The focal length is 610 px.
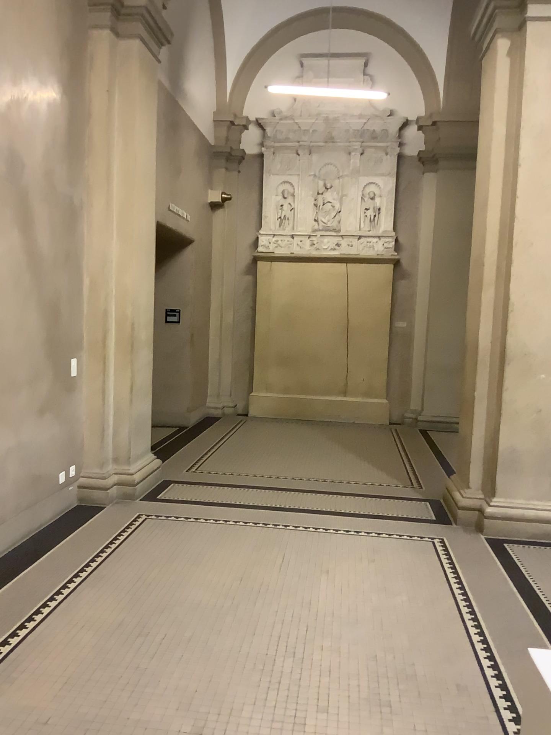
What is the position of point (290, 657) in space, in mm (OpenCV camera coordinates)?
(74, 1419, 2906)

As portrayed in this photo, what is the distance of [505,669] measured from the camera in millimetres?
2816

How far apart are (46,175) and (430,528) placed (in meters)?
3.93

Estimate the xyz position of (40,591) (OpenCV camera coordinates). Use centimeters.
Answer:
(-132, 131, 345)

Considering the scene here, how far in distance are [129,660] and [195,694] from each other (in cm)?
41

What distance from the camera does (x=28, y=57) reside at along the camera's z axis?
160 inches

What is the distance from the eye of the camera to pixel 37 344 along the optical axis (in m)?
4.41

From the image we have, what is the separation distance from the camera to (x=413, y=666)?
2875mm

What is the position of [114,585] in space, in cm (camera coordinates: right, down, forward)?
(-94, 133, 359)

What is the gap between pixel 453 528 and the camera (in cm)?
475

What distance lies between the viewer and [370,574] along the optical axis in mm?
3887

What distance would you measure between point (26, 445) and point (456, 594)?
3.00m

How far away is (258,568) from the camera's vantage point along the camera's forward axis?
391 centimetres

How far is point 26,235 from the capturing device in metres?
4.14

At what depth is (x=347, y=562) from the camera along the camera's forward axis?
4.05m

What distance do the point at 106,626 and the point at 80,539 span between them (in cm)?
120
